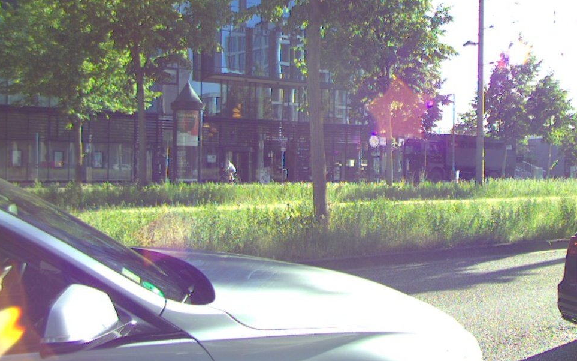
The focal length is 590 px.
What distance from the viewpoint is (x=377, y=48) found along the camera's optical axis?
21.7m

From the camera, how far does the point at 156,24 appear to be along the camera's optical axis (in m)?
19.5

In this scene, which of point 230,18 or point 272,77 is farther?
point 272,77

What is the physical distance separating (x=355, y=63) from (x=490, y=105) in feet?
82.6

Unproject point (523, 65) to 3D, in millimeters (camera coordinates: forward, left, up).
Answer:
(41733, -17006, 7985)

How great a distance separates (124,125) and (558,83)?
29902mm

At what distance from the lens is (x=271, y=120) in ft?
161

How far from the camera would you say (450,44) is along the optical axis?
22916 millimetres

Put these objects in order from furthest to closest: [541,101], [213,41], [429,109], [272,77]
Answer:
[272,77] → [429,109] → [541,101] → [213,41]

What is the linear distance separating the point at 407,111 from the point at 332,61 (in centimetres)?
1893

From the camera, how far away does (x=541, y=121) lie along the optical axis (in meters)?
27.5

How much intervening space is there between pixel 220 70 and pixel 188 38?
26338 mm

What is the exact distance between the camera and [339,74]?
871 inches

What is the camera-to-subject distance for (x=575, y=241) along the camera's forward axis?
4.62 metres

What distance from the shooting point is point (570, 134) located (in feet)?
157

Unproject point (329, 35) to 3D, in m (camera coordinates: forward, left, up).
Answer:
(23.13, -1.61, 5.54)

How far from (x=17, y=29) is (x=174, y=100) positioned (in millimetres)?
8028

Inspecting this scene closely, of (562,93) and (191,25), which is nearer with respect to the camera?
(191,25)

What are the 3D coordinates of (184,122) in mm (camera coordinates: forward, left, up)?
(29356, 5113, 2798)

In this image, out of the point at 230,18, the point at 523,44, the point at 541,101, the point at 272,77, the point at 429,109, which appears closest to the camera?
the point at 230,18

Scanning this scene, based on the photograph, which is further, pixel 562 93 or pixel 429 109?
pixel 429 109

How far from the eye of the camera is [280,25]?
8.61 metres

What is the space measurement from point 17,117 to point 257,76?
58.4 feet
